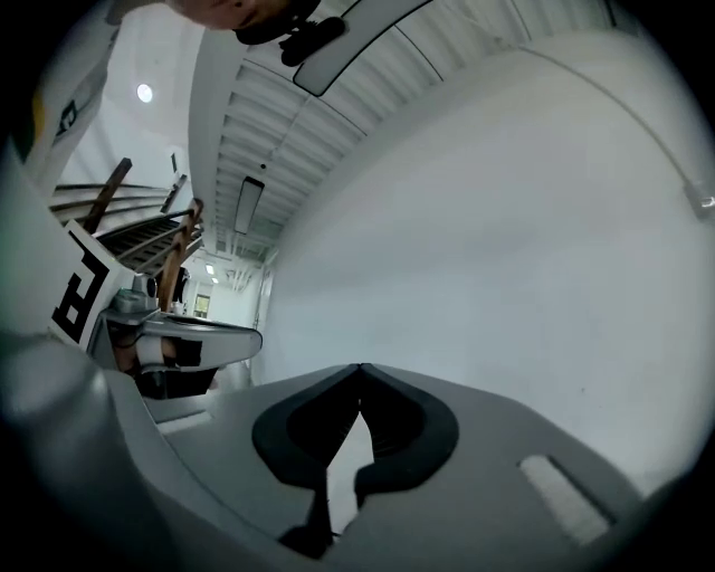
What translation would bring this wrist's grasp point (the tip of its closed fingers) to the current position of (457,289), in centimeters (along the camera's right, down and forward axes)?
(28.1, -3.4, 32.2)

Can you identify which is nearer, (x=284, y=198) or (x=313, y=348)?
(x=313, y=348)

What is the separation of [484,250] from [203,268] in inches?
254.59

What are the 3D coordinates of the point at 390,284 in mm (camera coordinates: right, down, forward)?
(118, 5, 620)

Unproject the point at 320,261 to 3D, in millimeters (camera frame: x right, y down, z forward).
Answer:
(-264, -144, 1130)

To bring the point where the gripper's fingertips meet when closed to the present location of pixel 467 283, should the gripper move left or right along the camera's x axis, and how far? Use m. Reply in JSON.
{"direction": "right", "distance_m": 0.302}

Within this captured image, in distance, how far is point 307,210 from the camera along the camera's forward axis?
1732 millimetres

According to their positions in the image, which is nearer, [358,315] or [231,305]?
[358,315]

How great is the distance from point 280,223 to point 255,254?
1.483 metres

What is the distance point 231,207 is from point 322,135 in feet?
6.174

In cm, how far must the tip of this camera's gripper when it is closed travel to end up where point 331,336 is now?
76.8

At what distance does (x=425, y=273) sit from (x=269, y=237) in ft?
9.560

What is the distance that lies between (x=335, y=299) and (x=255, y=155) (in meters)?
1.706

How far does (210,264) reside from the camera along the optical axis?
390.7 centimetres

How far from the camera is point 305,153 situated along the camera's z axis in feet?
4.354

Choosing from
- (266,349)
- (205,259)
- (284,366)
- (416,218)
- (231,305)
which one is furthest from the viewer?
(231,305)

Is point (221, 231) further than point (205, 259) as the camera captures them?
No

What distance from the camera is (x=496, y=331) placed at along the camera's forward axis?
0.329 metres

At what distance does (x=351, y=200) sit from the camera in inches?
39.56

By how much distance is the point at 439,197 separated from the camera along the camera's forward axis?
527mm

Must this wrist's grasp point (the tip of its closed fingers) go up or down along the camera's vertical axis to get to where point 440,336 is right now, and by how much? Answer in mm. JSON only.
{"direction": "down", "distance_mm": 98}

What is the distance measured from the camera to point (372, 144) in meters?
1.001

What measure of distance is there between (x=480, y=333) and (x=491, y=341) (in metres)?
0.031

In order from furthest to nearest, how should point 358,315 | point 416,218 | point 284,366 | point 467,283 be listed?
point 284,366 → point 358,315 → point 416,218 → point 467,283

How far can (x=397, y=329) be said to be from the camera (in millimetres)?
550

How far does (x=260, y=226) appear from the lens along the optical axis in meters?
2.611

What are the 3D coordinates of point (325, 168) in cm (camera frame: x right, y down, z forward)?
(-33.7, -117.2, 150.8)
